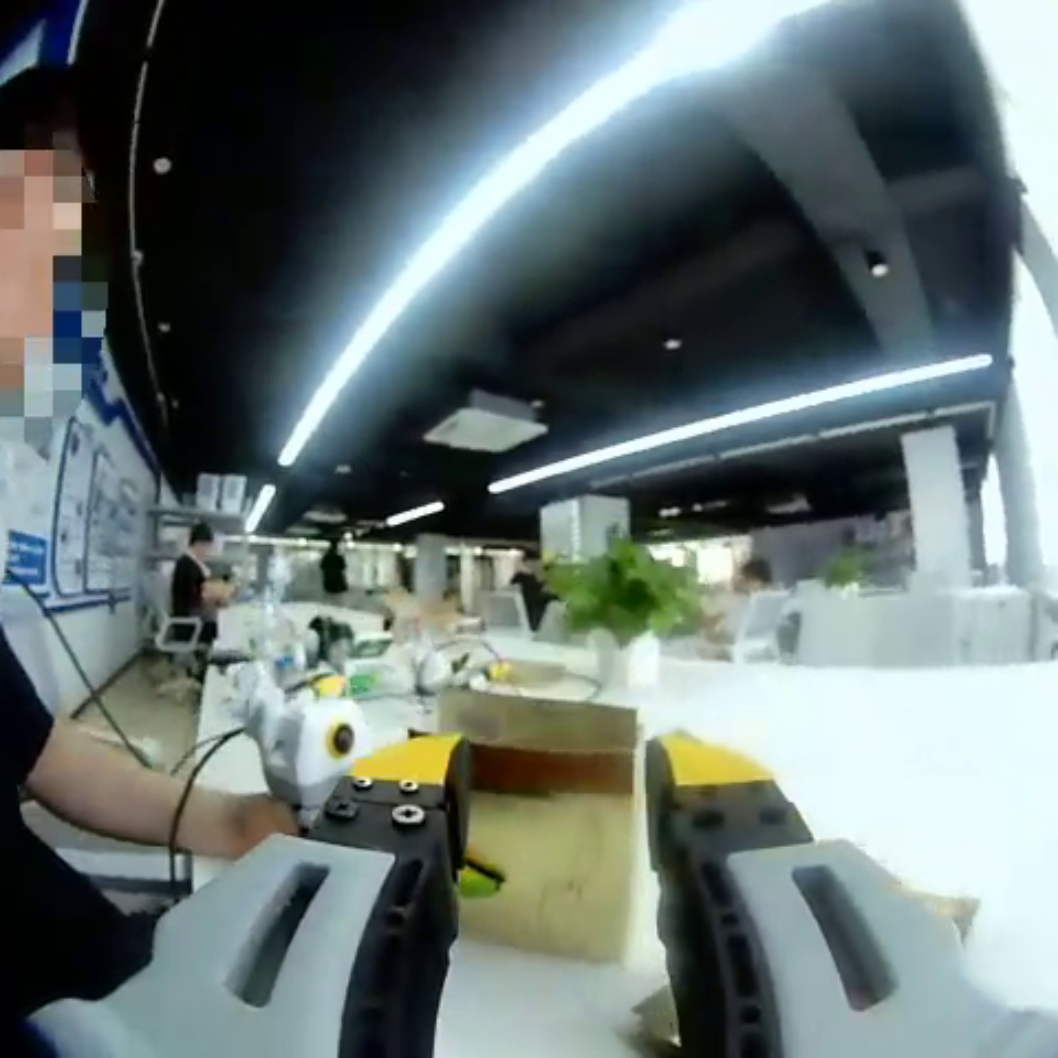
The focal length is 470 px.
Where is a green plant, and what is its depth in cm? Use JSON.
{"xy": [629, 594], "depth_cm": 94.3}
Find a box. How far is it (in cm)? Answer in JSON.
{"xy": [554, 810], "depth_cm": 20.9}
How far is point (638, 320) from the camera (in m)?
3.009
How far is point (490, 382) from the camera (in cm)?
379.9
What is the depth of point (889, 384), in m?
3.206
